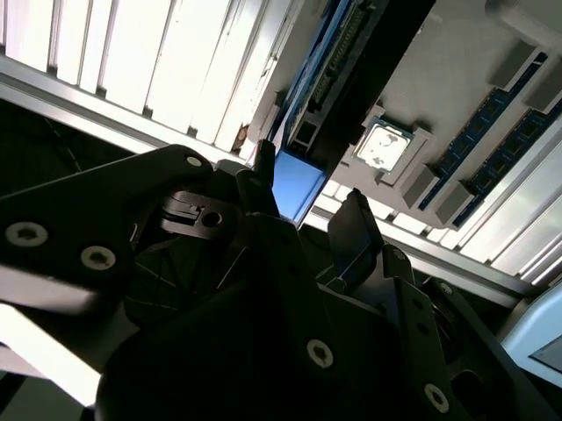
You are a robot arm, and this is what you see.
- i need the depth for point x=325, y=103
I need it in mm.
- 129 mm
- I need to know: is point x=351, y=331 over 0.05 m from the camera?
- yes
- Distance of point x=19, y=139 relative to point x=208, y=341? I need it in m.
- 1.448 m
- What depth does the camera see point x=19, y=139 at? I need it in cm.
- 118.3 cm
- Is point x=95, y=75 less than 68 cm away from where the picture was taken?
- yes
